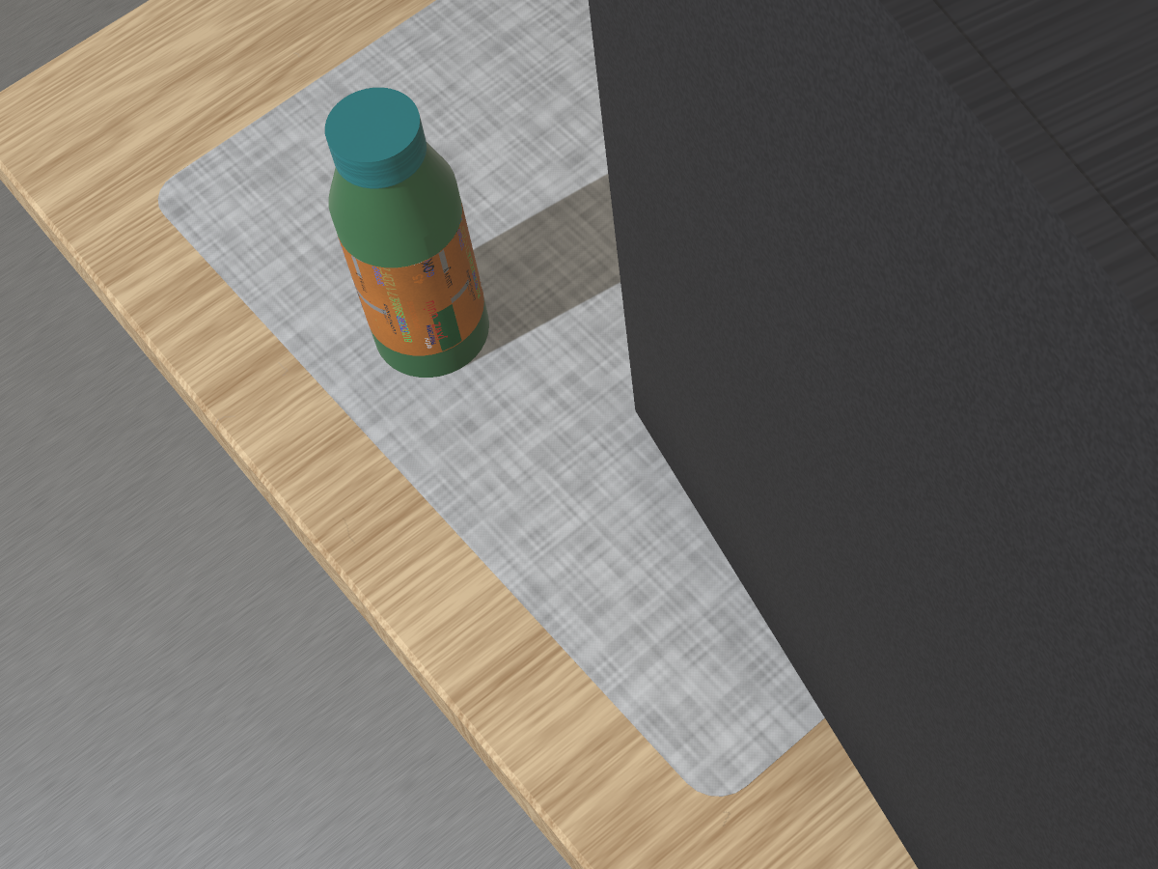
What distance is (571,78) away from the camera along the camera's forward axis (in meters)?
0.689

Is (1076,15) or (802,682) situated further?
(802,682)

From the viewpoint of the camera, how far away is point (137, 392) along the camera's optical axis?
68.33 inches

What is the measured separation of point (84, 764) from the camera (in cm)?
154.1

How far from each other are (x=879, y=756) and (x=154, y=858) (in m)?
1.123

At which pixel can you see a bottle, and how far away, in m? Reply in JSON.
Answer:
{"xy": [404, 236], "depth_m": 0.553}

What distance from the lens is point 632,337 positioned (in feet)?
1.838

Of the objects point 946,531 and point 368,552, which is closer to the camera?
point 946,531

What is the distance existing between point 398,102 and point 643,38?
0.498 feet

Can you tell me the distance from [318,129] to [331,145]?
0.527 ft

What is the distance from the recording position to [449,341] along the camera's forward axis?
1.994 feet

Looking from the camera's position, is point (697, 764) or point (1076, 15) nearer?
point (1076, 15)

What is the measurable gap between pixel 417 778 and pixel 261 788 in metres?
0.138

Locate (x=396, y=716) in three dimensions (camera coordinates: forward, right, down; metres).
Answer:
(1.538, -0.164, 0.252)

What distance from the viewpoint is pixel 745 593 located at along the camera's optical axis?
1.873ft

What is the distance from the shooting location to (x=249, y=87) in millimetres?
702

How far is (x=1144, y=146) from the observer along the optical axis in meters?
0.260

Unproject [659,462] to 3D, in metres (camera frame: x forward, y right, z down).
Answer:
(0.598, 0.028, 0.010)
